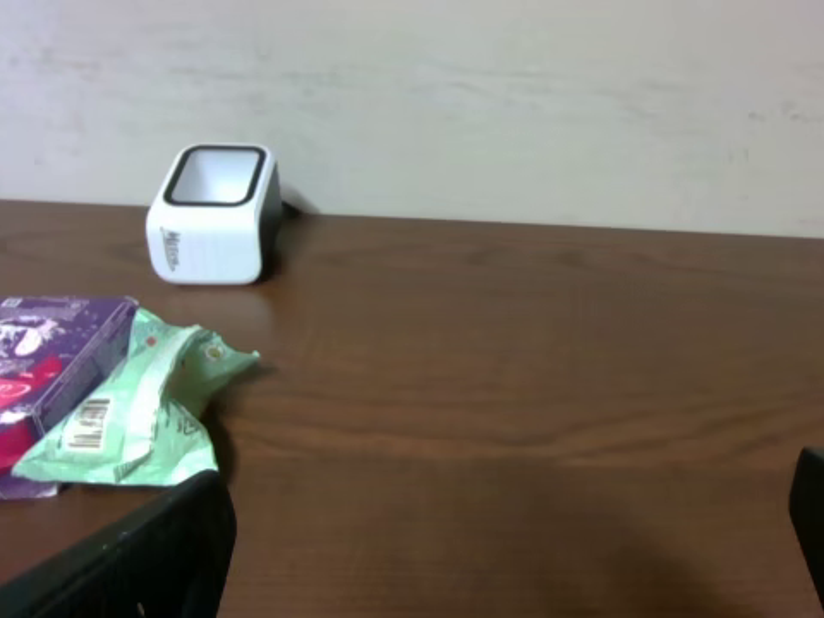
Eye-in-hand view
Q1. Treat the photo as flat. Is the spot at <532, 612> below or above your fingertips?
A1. below

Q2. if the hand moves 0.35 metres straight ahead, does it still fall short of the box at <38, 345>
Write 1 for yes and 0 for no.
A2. 0

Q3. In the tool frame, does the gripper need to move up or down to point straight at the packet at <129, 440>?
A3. down

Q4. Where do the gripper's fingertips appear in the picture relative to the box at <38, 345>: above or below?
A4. below

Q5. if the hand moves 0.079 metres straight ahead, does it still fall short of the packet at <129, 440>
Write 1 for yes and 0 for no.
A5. 1

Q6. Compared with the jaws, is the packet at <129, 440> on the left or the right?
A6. left

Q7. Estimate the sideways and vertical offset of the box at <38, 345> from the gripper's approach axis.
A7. left: 0.244 metres, then down: 0.069 metres

